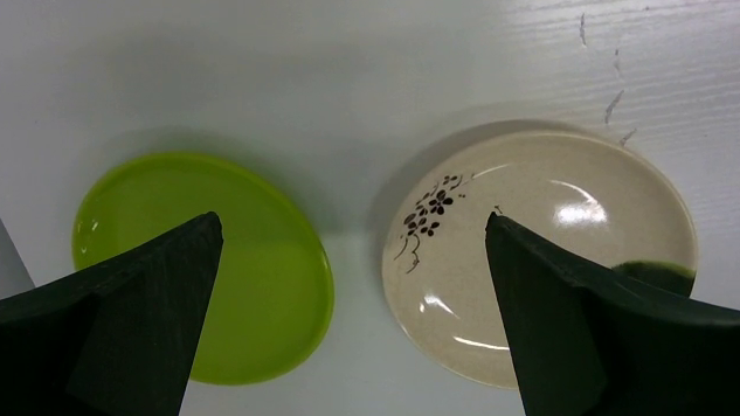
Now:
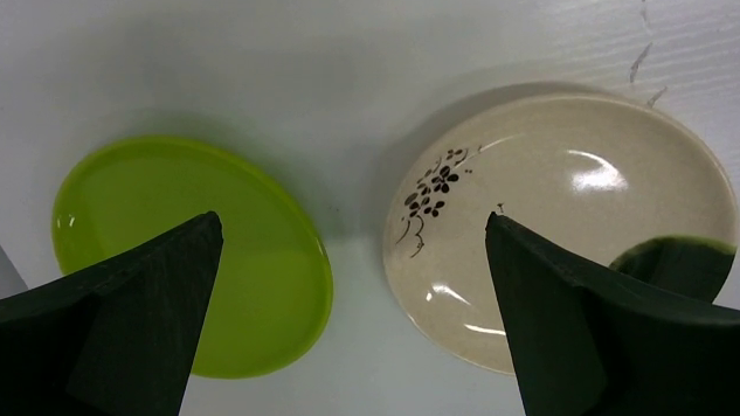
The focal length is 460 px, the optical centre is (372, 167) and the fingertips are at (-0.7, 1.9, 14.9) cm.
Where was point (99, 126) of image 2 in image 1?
[118, 145]
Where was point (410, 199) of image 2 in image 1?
[408, 219]
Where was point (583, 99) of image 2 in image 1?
[564, 136]
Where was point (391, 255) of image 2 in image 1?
[389, 270]
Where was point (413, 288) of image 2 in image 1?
[408, 301]
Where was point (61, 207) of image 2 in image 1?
[82, 220]
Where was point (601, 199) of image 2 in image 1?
[579, 225]
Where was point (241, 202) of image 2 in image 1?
[251, 214]
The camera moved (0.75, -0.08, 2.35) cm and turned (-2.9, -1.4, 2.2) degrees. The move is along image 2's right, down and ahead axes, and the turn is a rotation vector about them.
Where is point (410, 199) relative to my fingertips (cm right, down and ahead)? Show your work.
In image 1: (408, 219)
Lens distortion: small
Corrected for the turn = (408, 219) rotated by (2.9, 1.4, -2.2) degrees = (421, 194)
Shift in x = 421 - 410 = 11 px
Pixels from centre = 421 - 372 = 49 px
Depth = (focal length * move right - pixels from centre * move ahead) / shift = (460 * 0.75 - 49 * 2.35) / 11 = (345 - 115.15) / 11 = 229.85 / 11 = 20.9 cm
Right of the camera = (x - centre x) * depth / focal length = (410 - 372) * 20.9 / 460 = 1.7 cm
Down from the camera = (y - centre y) * depth / focal length = (199 - 167) * 20.9 / 460 = 1.5 cm
Offset = (right, down, depth) - fingertips = (1.7, 1.5, 20.9) - (-0.7, 1.9, 14.9) = (2.4, -0.4, 6.0) cm
Between the fingers? no
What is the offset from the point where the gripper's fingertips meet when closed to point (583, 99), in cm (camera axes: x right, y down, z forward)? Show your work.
In image 1: (564, 136)
Lens distortion: small
Corrected for the turn = (564, 136) rotated by (2.9, 1.4, -2.2) degrees = (577, 104)
Shift in x = 577 - 583 = -6 px, too small to triangulate
Depth by eye ~ 18.1 cm
Right of the camera = (x - centre x) * depth / focal length = (583 - 372) * 18.1 / 460 = 8.3 cm
Down from the camera = (y - centre y) * depth / focal length = (99 - 167) * 18.1 / 460 = -2.7 cm
Offset = (right, down, depth) - fingertips = (8.3, -2.7, 18.1) - (-0.7, 1.9, 14.9) = (9.0, -4.6, 3.2) cm
Between the fingers? no
